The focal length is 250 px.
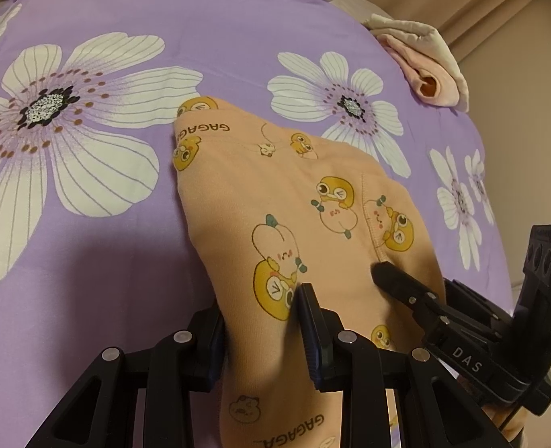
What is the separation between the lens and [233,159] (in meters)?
0.128

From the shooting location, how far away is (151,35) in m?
0.181

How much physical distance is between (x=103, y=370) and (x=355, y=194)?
0.605 feet

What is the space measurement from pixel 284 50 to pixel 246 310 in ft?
1.076

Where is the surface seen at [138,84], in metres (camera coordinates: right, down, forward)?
(-0.109, -0.113, 0.154)

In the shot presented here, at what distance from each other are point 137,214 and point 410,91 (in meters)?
0.517

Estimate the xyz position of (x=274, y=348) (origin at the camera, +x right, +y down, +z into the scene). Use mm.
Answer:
(0, 49, 90)

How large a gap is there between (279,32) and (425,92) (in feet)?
1.045

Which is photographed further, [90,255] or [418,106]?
[418,106]

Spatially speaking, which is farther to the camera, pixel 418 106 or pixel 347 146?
pixel 418 106

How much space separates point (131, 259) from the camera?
111 mm

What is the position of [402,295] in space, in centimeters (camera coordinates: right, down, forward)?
(8.4, 4.7, 14.4)

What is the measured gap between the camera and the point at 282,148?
0.540ft

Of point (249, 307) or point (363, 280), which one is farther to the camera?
point (363, 280)

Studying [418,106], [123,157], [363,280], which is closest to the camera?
[123,157]

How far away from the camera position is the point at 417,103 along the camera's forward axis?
0.402 m

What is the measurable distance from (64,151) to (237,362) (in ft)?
0.514

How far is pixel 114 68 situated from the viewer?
0.488 ft

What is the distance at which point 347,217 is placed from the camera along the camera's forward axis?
170 mm

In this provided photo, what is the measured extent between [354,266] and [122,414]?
0.492 ft

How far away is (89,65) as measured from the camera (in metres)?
0.136

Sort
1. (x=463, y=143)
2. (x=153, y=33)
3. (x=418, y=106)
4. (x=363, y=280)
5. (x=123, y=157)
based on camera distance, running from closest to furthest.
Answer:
(x=123, y=157)
(x=363, y=280)
(x=153, y=33)
(x=418, y=106)
(x=463, y=143)

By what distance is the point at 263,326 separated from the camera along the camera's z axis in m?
0.089
